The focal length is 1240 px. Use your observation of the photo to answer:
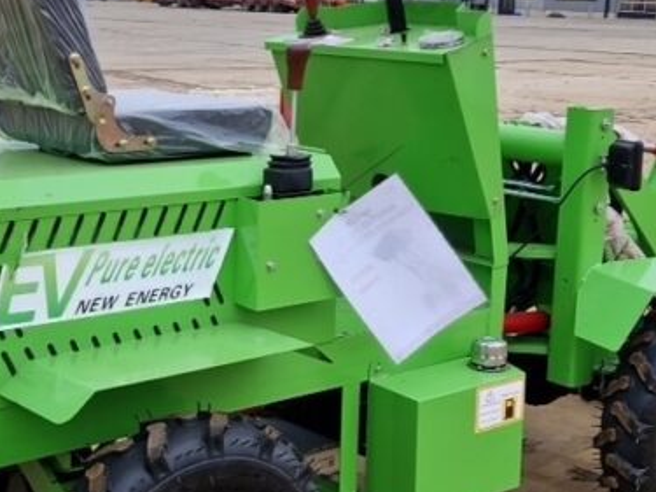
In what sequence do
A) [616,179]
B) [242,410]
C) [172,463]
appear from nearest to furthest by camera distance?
1. [172,463]
2. [242,410]
3. [616,179]

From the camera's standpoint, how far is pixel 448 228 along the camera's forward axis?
12.0ft

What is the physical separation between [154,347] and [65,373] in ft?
0.83

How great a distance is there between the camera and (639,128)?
13422 mm

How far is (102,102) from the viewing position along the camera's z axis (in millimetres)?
2777

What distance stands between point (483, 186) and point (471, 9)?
1.56 ft

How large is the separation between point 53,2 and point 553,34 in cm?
3375

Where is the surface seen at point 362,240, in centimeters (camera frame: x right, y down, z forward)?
(9, -1, 311)

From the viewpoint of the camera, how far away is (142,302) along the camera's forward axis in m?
2.77

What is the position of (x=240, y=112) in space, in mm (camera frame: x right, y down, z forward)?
(-218, -330, 3085)

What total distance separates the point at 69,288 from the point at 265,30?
31430 mm

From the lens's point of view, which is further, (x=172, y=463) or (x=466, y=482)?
(x=466, y=482)

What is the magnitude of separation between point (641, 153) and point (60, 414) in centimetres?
198

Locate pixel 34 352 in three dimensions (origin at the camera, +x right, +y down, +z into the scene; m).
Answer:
(-0.63, 0.23, 2.64)

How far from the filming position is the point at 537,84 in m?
17.8

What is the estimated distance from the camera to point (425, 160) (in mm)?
3477

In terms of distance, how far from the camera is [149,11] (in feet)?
150

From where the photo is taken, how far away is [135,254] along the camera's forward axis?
2.74 meters

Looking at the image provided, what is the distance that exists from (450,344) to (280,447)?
2.82 ft

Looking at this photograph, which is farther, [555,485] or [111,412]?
[555,485]

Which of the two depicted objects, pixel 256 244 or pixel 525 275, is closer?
pixel 256 244

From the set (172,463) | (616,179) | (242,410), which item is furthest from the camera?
(616,179)

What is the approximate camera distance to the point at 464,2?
347cm
